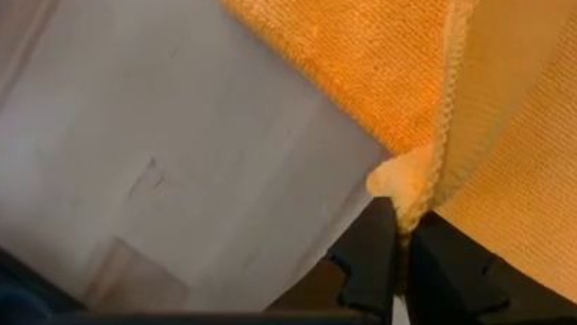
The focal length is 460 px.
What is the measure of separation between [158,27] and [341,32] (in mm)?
74

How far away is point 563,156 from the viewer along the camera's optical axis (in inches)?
5.82

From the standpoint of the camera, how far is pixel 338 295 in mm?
62

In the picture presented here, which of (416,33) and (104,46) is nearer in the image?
(416,33)

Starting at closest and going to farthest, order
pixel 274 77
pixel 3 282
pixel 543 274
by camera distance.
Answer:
pixel 543 274 → pixel 274 77 → pixel 3 282

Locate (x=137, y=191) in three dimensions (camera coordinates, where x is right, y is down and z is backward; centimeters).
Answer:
(-6.2, 1.2, -20.3)

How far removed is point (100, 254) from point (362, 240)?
16.2cm

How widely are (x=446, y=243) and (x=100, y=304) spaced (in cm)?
18.1

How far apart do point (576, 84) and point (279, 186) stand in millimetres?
117

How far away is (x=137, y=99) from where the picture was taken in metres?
0.196

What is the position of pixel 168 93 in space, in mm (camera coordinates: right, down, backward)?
(-47, -28, -193)

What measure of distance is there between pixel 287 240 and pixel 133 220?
6.6 cm

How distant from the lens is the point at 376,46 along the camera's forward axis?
0.164 meters

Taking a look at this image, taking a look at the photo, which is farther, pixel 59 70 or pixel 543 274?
pixel 59 70

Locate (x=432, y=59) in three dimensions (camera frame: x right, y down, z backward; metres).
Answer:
(0.052, -0.038, -0.161)

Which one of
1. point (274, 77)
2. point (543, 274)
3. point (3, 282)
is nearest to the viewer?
point (543, 274)

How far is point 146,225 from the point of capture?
0.205m

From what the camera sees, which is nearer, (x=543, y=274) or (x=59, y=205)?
(x=543, y=274)

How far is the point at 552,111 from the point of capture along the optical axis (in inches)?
5.73

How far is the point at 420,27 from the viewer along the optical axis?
16.0 cm

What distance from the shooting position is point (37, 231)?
215 mm

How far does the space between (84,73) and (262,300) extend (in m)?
0.119

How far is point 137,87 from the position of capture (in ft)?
0.641
